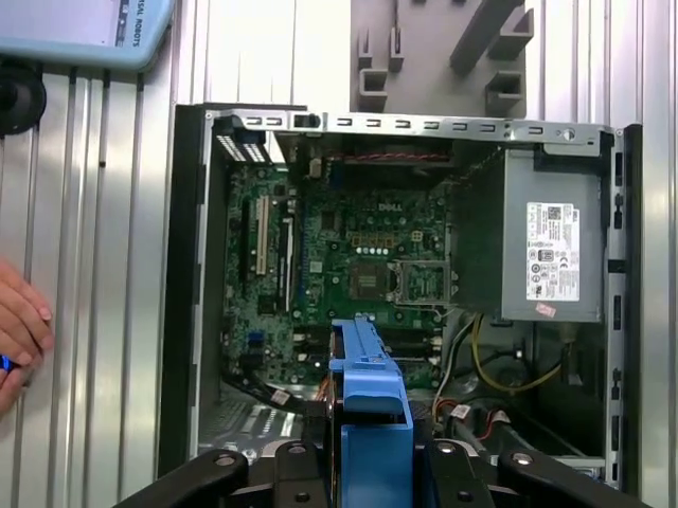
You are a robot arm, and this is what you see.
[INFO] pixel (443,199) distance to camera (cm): 47.5
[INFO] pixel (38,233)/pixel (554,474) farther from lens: pixel (38,233)
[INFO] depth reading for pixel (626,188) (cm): 32.4
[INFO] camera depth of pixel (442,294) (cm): 46.6
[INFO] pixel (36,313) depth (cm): 46.7
